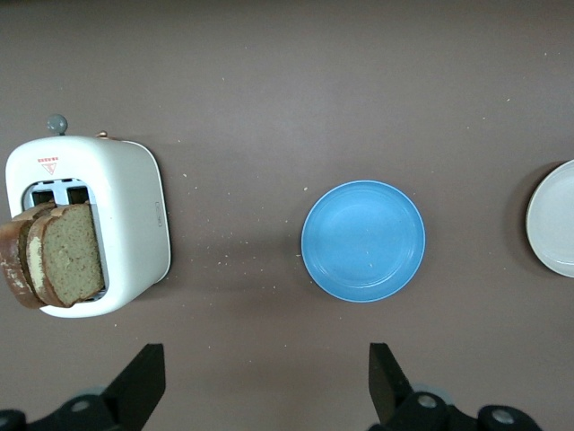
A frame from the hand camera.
The camera sees point (530, 341) at a depth of sixty centimetres.
The distance of point (530, 341) from point (404, 200) is about thirty-five centimetres.
Point (404, 200) appears at a camera distance of fifty-five centimetres.
The estimated depth of point (134, 278) from the camera is forty-four centimetres.
The camera sees point (395, 301) at a depth of fifty-nine centimetres.
From where the picture was taken, point (340, 372) is about sixty-one centimetres away.
